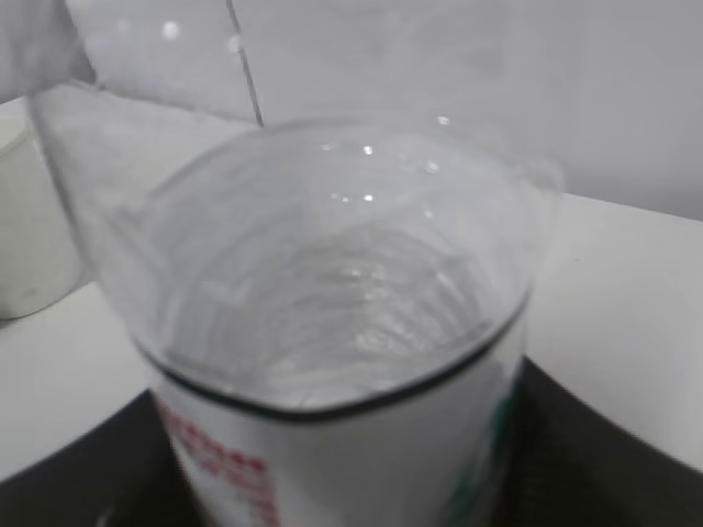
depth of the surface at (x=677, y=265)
roughly 24.8 cm
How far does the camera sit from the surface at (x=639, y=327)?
roughly 22.2 cm
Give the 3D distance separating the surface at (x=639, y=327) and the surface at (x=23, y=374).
roughly 28.3 cm
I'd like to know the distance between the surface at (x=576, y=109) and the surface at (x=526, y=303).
roughly 12.8 cm
